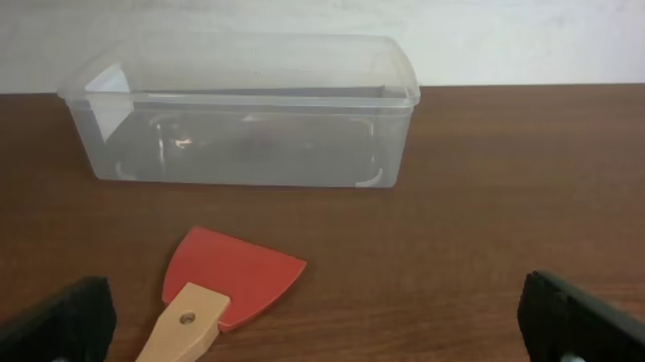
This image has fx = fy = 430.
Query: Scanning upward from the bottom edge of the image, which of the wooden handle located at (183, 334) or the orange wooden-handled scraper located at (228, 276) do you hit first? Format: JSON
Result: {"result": "the wooden handle"}
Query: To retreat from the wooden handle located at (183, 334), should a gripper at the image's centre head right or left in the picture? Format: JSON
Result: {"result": "right"}
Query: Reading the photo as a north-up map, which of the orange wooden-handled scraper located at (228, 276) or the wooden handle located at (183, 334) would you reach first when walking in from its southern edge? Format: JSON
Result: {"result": "the wooden handle"}
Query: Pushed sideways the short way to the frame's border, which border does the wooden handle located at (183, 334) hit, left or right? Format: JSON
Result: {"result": "left"}
